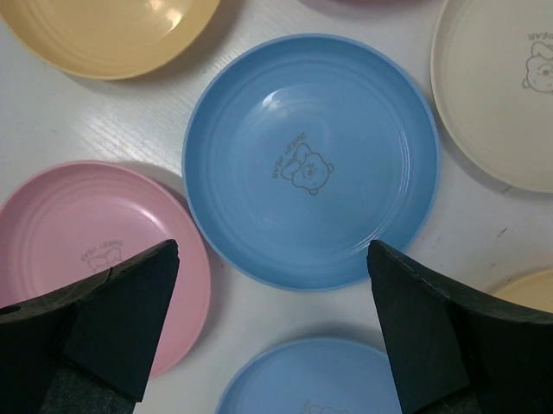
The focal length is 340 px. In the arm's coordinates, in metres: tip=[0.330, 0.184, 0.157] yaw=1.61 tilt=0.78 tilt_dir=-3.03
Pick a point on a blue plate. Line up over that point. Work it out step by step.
Blue plate: at (309, 157)
Going straight down, the gripper lands at: (291, 210)
Gap right in the picture: about 0.015 m
Gap up in the picture: about 0.043 m
Picture right, in the arm's axes = (cos(yaw), sin(yaw)) = (cos(1.61), sin(1.61)) = (-0.039, 0.999)
Picture up, in the arm's axes = (-sin(yaw), cos(yaw)) = (-0.999, -0.039)
Move = gap right * picture right + gap up * picture up = 0.015 * (-0.039, 0.999) + 0.043 * (-0.999, -0.039) = (-0.044, 0.013) m
Target = tip + move = (0.330, 0.184) + (-0.044, 0.013) = (0.286, 0.197) m
Length of the move = sqrt((-0.044)^2 + 0.013^2) = 0.046 m
Already lined up (within 0.02 m)? 0.046 >= 0.02, so no
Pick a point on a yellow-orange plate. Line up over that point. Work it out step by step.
Yellow-orange plate: at (98, 39)
Going straight down, the gripper lands at: (291, 210)
Gap right in the picture: about -0.162 m
Gap up in the picture: about 0.144 m
Picture right, in the arm's axes = (cos(yaw), sin(yaw)) = (cos(1.61), sin(1.61)) = (-0.039, 0.999)
Picture up, in the arm's axes = (-sin(yaw), cos(yaw)) = (-0.999, -0.039)
Move = gap right * picture right + gap up * picture up = -0.162 * (-0.039, 0.999) + 0.144 * (-0.999, -0.039) = (-0.138, -0.167) m
Target = tip + move = (0.330, 0.184) + (-0.138, -0.167) = (0.192, 0.017) m
Length of the move = sqrt((-0.138)^2 + (-0.167)^2) = 0.217 m
Already lined up (within 0.02 m)? 0.217 >= 0.02, so no
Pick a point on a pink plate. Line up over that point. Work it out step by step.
Pink plate: at (83, 216)
Going straight down, the gripper lands at: (291, 210)
Gap right in the picture: about -0.186 m
Gap up in the picture: about -0.007 m
Picture right, in the arm's axes = (cos(yaw), sin(yaw)) = (cos(1.61), sin(1.61)) = (-0.039, 0.999)
Picture up, in the arm's axes = (-sin(yaw), cos(yaw)) = (-0.999, -0.039)
Move = gap right * picture right + gap up * picture up = -0.186 * (-0.039, 0.999) + (-0.007) * (-0.999, -0.039) = (0.014, -0.186) m
Target = tip + move = (0.330, 0.184) + (0.014, -0.186) = (0.344, -0.002) m
Length of the move = sqrt(0.014^2 + (-0.186)^2) = 0.187 m
Already lined up (within 0.02 m)? 0.187 >= 0.02, so no
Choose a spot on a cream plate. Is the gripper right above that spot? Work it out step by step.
Cream plate: at (492, 49)
Going straight down, the gripper lands at: (291, 210)
Gap right in the picture: about 0.157 m
Gap up in the picture: about 0.127 m
Picture right, in the arm's axes = (cos(yaw), sin(yaw)) = (cos(1.61), sin(1.61)) = (-0.039, 0.999)
Picture up, in the arm's axes = (-sin(yaw), cos(yaw)) = (-0.999, -0.039)
Move = gap right * picture right + gap up * picture up = 0.157 * (-0.039, 0.999) + 0.127 * (-0.999, -0.039) = (-0.133, 0.152) m
Target = tip + move = (0.330, 0.184) + (-0.133, 0.152) = (0.197, 0.336) m
Length of the move = sqrt((-0.133)^2 + 0.152^2) = 0.202 m
Lined up (within 0.02 m)? 0.202 >= 0.02, so no
